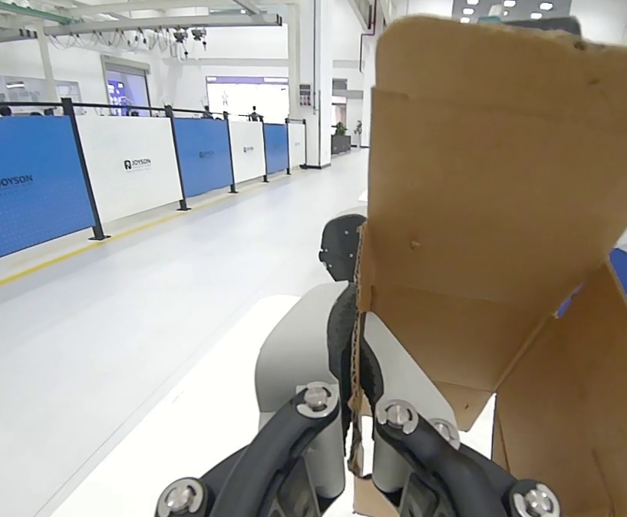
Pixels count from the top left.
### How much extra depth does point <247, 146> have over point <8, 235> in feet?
10.1

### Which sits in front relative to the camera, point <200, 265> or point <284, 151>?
point <200, 265>

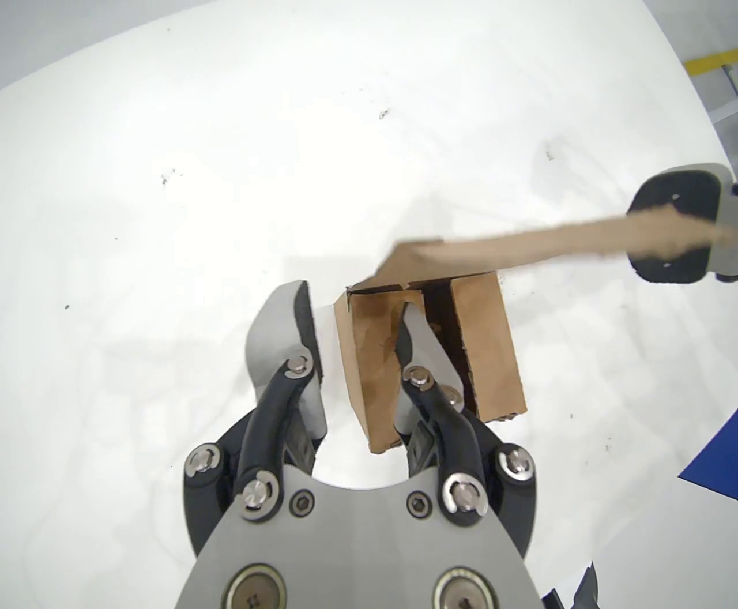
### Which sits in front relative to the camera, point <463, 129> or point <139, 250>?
point <139, 250>

